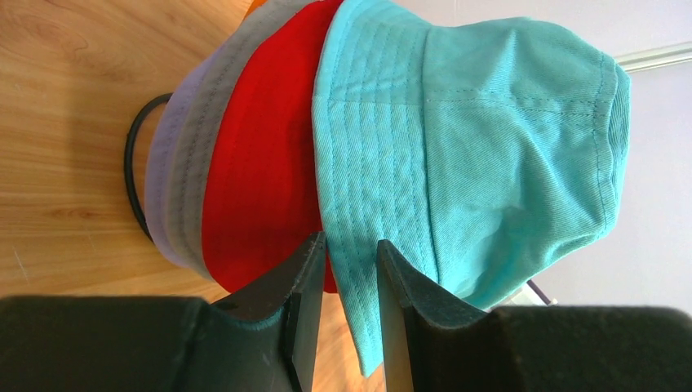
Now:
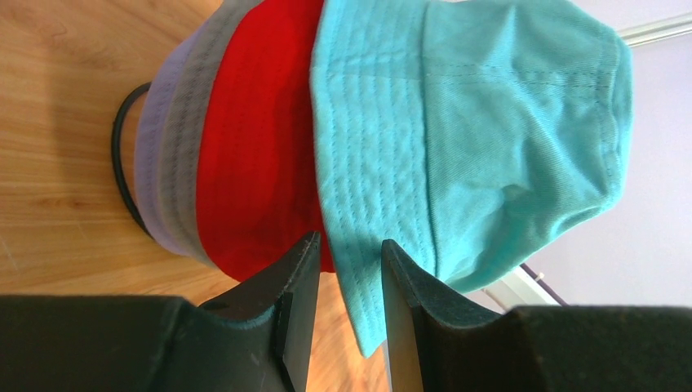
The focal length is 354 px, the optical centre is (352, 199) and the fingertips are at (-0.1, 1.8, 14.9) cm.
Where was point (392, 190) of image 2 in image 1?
[394, 215]
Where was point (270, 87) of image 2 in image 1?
[281, 118]
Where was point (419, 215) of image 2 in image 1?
[421, 238]
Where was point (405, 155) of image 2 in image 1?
[405, 180]
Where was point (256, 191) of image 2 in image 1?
[262, 219]
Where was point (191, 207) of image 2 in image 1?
[197, 228]
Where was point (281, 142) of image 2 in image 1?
[289, 172]
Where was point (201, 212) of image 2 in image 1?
[206, 232]
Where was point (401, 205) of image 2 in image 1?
[403, 229]
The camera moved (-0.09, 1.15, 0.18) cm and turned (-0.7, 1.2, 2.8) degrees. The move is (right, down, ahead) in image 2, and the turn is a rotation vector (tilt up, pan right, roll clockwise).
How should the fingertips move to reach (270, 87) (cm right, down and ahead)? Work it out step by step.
In image 1: (281, 118)
Lens distortion: small
Without the rotation = (281, 118) rotated by (0.7, -1.2, -2.8) degrees = (269, 117)
Shift in y = 117 − 87 = 30 px
Pixels from centre = 117 − 199 = -82 px
Depth = (focal length × move down − pixels from centre × move ahead) ÷ shift = (354 × 1.15 − (-82) × 0.18) ÷ 30 = (407.1 − (-14.76)) ÷ 30 = 421.86 ÷ 30 = 14.1 cm
Right of the camera = (x − centre x) × depth ÷ focal length = (270 − 352) × 14.1 ÷ 354 = -3.3 cm
Down from the camera = (y − centre y) × depth ÷ focal length = (87 − 199) × 14.1 ÷ 354 = -4.5 cm
Offset = (right, down, depth) − fingertips = (-3.3, -4.5, 14.1) − (-0.1, 1.8, 14.9) = (-3.2, -6.3, -0.8) cm
Would the fingertips close on that exact spot? no
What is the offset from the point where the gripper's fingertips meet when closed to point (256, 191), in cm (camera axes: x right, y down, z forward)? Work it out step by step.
In image 1: (262, 219)
Lens distortion: small
Without the rotation = (262, 219) rotated by (0.7, -1.2, -2.8) degrees = (255, 219)
Shift in y = 219 − 191 = 28 px
Pixels from centre = 219 − 199 = 20 px
Depth = (focal length × move down − pixels from centre × move ahead) ÷ shift = (354 × 1.15 − 20 × 0.18) ÷ 28 = (407.1 − 3.6) ÷ 28 = 403.5 ÷ 28 = 14.4 cm
Right of the camera = (x − centre x) × depth ÷ focal length = (256 − 352) × 14.4 ÷ 354 = -3.9 cm
Down from the camera = (y − centre y) × depth ÷ focal length = (191 − 199) × 14.4 ÷ 354 = -0.3 cm
Offset = (right, down, depth) − fingertips = (-3.9, -0.3, 14.4) − (-0.1, 1.8, 14.9) = (-3.8, -2.1, -0.5) cm
Would the fingertips close on that exact spot? maybe
